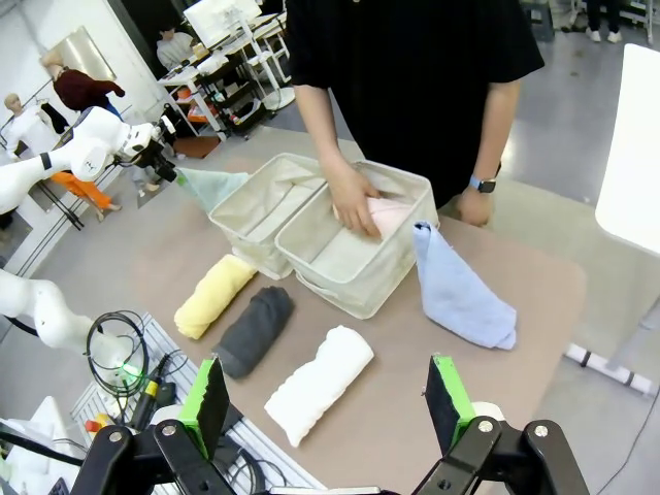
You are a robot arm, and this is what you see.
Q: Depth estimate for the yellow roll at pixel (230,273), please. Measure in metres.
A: 0.849 m.
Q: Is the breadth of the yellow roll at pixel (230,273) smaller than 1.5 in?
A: Nope.
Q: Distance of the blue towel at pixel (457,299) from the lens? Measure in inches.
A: 23.5 in.
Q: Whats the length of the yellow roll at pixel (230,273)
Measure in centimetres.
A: 22.2 cm.
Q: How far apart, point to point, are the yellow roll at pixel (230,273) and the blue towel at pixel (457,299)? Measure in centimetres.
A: 50.9 cm.
